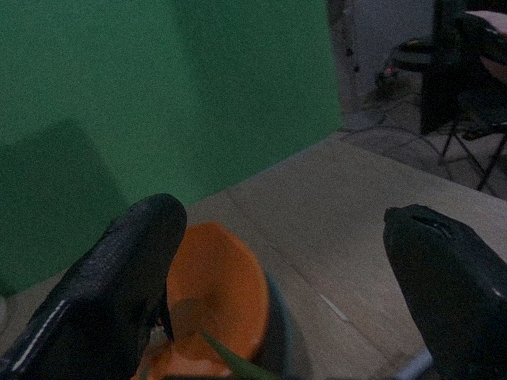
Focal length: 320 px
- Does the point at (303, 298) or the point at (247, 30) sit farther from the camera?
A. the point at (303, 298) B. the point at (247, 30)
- B.
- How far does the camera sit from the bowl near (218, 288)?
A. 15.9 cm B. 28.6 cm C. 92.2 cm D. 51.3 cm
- B.
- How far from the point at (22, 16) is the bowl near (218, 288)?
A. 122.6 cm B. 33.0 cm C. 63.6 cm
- B.
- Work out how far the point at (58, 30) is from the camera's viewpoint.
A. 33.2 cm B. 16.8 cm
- A.
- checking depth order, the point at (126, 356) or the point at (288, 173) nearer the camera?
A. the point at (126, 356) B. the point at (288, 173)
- A.
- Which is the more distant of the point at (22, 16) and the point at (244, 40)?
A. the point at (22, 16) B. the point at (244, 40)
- B.
